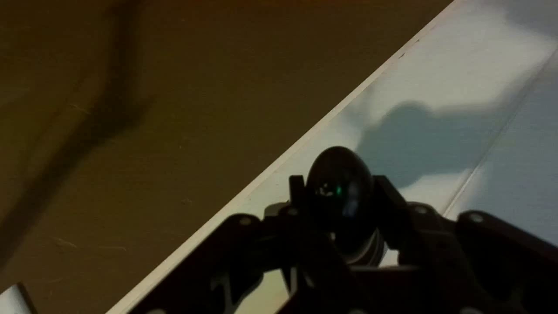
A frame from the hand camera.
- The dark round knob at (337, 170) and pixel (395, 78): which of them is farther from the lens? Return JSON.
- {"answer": "pixel (395, 78)"}
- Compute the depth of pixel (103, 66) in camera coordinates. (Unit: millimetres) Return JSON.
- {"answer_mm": 534}
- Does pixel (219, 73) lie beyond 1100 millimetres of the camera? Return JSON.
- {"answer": false}
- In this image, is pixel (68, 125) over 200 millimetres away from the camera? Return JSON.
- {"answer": true}
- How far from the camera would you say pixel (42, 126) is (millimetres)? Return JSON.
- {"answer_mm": 463}
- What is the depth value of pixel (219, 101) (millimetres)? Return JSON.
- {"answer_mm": 458}
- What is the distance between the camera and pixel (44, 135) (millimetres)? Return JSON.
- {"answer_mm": 450}
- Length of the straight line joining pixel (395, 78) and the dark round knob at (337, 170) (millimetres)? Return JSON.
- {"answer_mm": 329}
